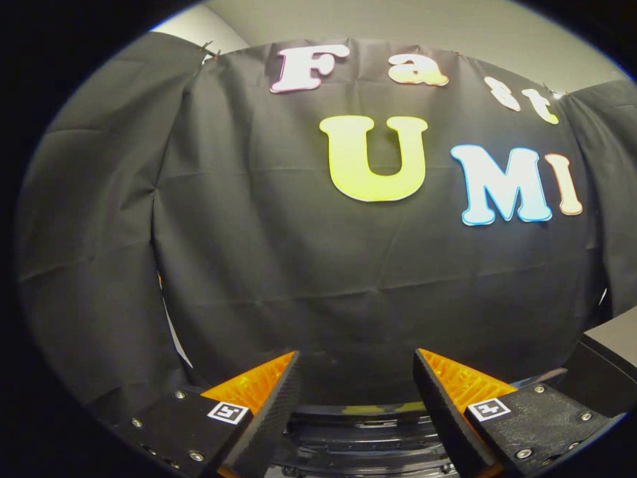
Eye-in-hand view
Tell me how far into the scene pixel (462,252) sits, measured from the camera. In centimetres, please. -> It's 60.3 centimetres away.
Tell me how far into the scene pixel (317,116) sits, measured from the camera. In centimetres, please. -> It's 64.2 centimetres away.
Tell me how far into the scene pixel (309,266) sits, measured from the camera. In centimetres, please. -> It's 62.1 centimetres away.
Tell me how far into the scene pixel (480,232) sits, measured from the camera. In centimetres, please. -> It's 59.3 centimetres away.
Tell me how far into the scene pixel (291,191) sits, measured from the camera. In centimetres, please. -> It's 62.9 centimetres away.
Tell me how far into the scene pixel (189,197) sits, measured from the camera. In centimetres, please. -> It's 56.7 centimetres away.
